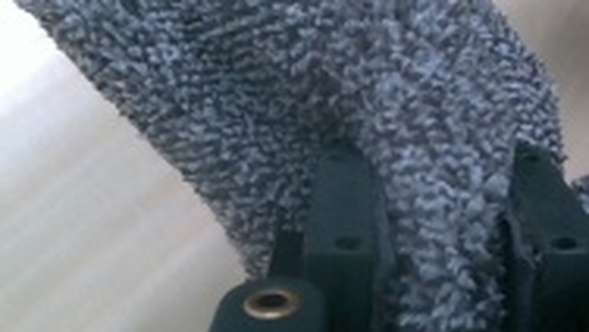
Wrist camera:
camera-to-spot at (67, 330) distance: 8 in.
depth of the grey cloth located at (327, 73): 4 in.
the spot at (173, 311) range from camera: 8 in.
